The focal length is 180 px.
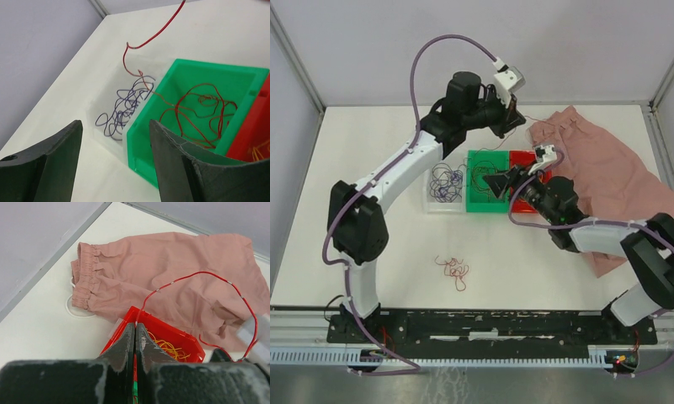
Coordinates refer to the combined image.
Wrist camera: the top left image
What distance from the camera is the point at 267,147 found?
22.1 centimetres

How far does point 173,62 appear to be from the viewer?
0.293 m

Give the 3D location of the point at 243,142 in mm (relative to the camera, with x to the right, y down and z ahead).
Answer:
(103, 40, 186)

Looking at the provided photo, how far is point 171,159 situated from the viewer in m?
0.092

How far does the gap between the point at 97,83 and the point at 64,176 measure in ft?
1.423

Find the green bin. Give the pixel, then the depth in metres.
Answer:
[213, 67], 0.251 metres

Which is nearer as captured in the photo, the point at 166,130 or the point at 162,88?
the point at 166,130

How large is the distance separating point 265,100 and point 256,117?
20 mm

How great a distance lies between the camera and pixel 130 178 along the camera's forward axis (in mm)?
307

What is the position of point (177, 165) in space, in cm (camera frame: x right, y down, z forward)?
(1.9, 2.9, 8.4)

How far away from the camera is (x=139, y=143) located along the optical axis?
0.270 metres

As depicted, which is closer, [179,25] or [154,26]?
[179,25]

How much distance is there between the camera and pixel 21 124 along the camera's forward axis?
0.622 m

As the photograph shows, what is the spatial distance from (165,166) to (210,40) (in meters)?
0.355

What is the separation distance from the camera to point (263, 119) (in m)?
0.201

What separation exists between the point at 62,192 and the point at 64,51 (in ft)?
2.340

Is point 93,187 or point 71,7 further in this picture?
point 71,7

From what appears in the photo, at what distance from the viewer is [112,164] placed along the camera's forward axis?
0.338 m
